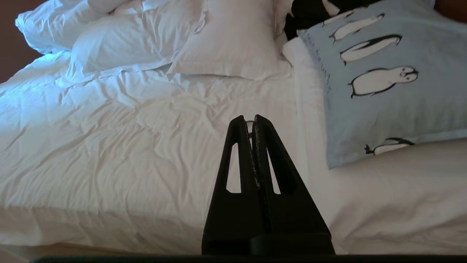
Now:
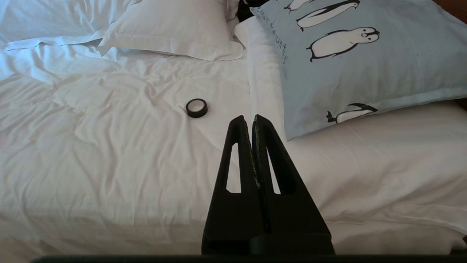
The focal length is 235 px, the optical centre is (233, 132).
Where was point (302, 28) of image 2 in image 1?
[345, 62]
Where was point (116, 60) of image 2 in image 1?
[180, 82]
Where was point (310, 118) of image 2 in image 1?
[349, 150]
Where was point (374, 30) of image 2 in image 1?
[413, 69]
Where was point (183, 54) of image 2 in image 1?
[236, 75]
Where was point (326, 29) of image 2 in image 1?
[367, 65]
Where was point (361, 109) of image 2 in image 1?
[398, 142]
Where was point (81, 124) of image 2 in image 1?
[159, 143]
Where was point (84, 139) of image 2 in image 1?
[162, 156]
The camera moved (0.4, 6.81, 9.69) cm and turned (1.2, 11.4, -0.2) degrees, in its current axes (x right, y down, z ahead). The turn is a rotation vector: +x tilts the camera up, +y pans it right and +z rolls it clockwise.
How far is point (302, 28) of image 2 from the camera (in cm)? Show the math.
In image 1: (345, 62)
Lens distortion: small
Corrected for the turn = (345, 62) rotated by (-1.2, -11.4, 0.2) degrees = (292, 72)
Parallax in y = 72 - 28 = 44 px
Pixels from centre = 72 - 132 = -60 px
Depth = (focal length × move down - pixels from centre × move ahead) / parallax = (235 × 6.81 - (-60) × 9.69) / 44 = (1600.35 - (-581.4)) / 44 = 2181.75 / 44 = 49.6 cm
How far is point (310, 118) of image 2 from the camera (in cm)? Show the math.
In image 1: (349, 150)
Lens distortion: small
Corrected for the turn = (349, 150) rotated by (-1.2, -11.4, 0.2) degrees = (295, 154)
Parallax in y = 154 - 118 = 36 px
Pixels from centre = 154 - 132 = 22 px
Depth = (focal length × move down - pixels from centre × move ahead) / parallax = (235 × 6.81 - 22 × 9.69) / 36 = (1600.35 - 213.18) / 36 = 1387.17 / 36 = 38.5 cm
